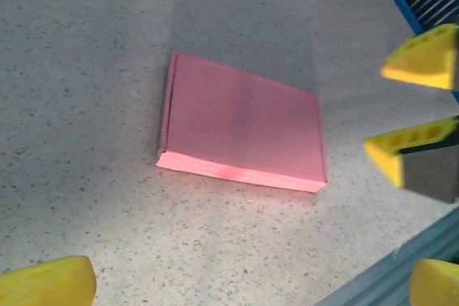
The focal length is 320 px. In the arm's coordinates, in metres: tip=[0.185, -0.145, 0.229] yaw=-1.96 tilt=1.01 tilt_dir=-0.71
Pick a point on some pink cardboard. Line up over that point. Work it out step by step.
Pink cardboard: at (236, 126)
Spot straight below the gripper: (136, 301)
Gap right in the picture ≈ 0.073 m
Gap up in the picture ≈ 0.179 m
Picture right, in the arm's axes = (cos(yaw), sin(yaw)) = (cos(-1.96), sin(-1.96)) = (-0.379, -0.925)
Picture up, in the arm's axes = (-sin(yaw), cos(yaw)) = (0.925, -0.379)
Move = gap right * picture right + gap up * picture up = 0.073 * (-0.379, -0.925) + 0.179 * (0.925, -0.379) = (0.138, -0.135) m
New position = tip + move = (0.185, -0.145) + (0.138, -0.135) = (0.323, -0.280) m
Distance to move = sqrt(0.138^2 + (-0.135)^2) = 0.193 m
Lined up already (within 0.02 m)? 0.193 >= 0.02, so no
